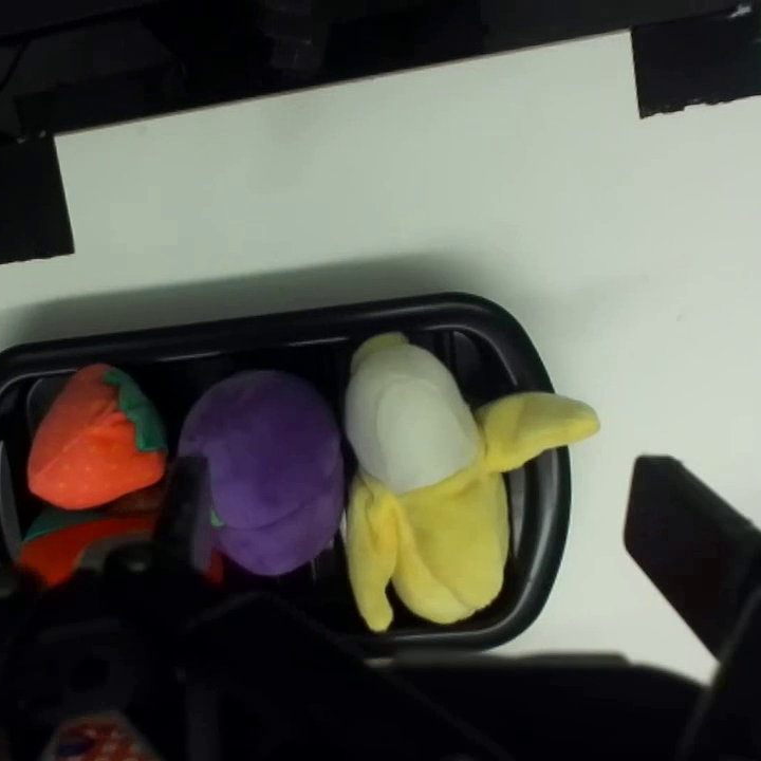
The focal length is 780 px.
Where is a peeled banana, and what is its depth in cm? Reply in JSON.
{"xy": [443, 529], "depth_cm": 28.8}
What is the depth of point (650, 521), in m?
0.147
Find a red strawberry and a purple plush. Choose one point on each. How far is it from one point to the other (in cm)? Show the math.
Red strawberry: at (96, 439), depth ≈ 29.7 cm
Purple plush: at (267, 455), depth ≈ 28.2 cm
Difference across the image ≈ 6.6 cm
Depth difference = 29.7 - 28.2 = 1.5 cm
Straight-line distance = √(difference across the image² + depth difference²) = √(6.6² + 1.5²) = 6.8 cm
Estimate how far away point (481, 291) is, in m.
0.333
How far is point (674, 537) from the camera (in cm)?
13.9
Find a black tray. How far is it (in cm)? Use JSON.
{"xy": [241, 329], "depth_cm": 31.5}
